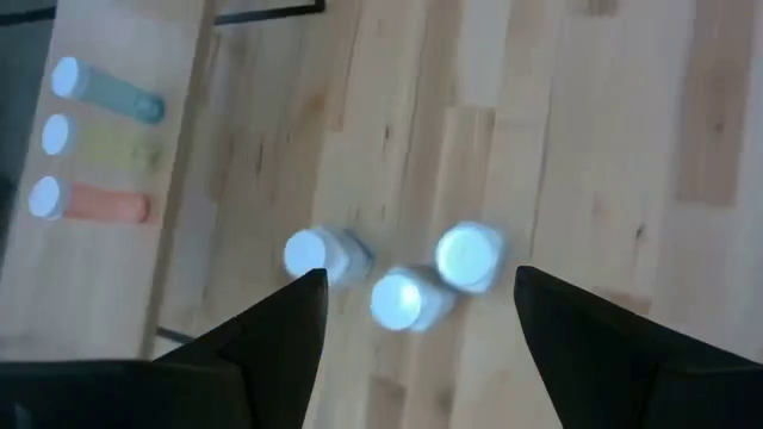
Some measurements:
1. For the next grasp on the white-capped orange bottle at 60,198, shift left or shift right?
left
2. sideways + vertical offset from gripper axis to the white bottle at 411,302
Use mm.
8 mm right, 92 mm down
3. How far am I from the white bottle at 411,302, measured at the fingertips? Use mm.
about 166 mm
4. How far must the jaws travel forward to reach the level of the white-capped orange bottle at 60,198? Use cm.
about 12.7 cm
